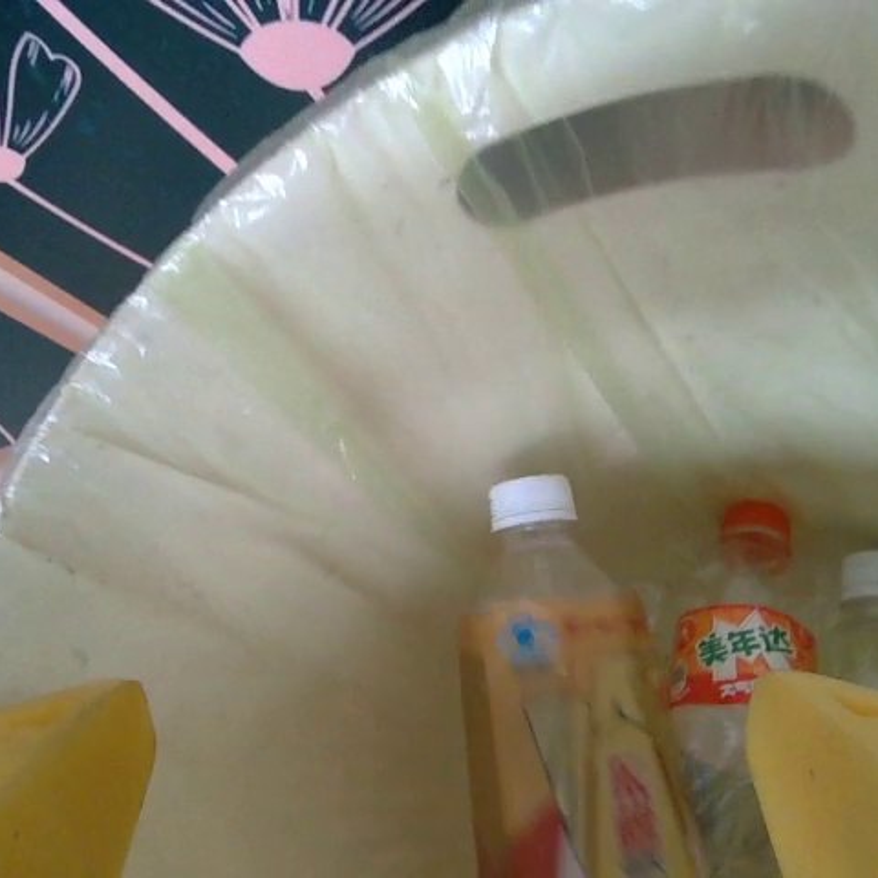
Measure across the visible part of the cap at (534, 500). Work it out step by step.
Real size: about 2.6 cm
Endpoints: (491, 507), (571, 495)
Apparent size = sqrt((571 - 491)^2 + (507 - 495)^2) = 81 px
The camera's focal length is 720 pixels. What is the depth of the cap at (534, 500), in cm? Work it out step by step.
Distance = focal length * real size / apparent size = 720 * 2.6 / 81 = 23.1 cm
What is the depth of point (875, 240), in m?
0.16
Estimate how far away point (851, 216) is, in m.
0.16
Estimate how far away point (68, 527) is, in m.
0.17
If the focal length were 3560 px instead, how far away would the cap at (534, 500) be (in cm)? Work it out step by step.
Distance = focal length * real size / apparent size = 3560 * 2.6 / 81 = 114.3 cm
